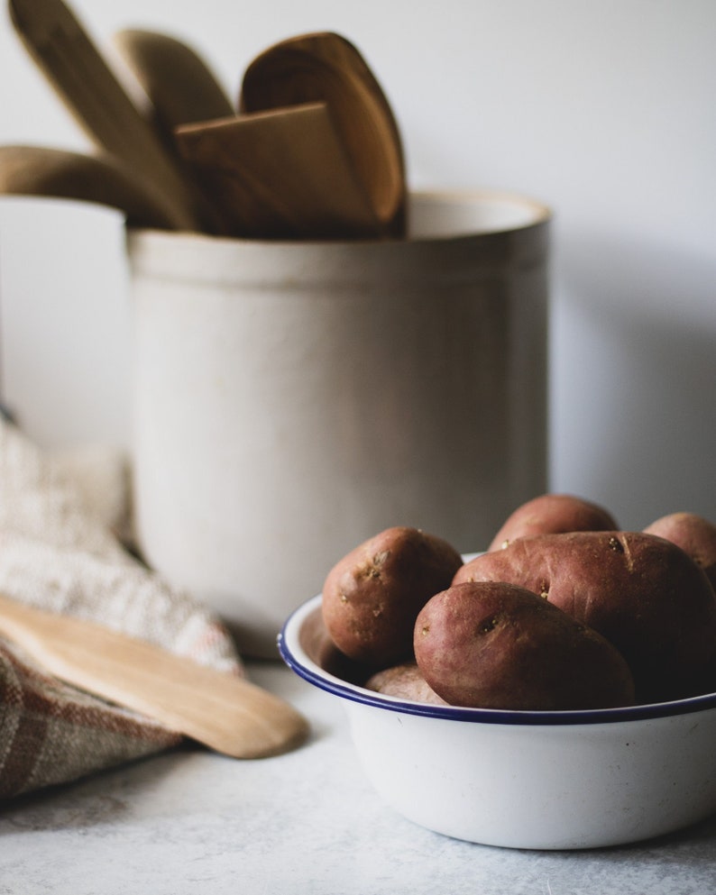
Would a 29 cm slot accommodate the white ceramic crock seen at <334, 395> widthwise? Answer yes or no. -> yes
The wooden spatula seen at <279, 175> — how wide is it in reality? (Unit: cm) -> About 6.8 cm, judging by the image.
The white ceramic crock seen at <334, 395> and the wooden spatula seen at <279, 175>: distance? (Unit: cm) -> Just about 10.7 cm.
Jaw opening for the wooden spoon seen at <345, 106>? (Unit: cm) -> Somewhere near 6.4 cm.
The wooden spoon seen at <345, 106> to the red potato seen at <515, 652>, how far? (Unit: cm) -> I'd say 33.9 cm.
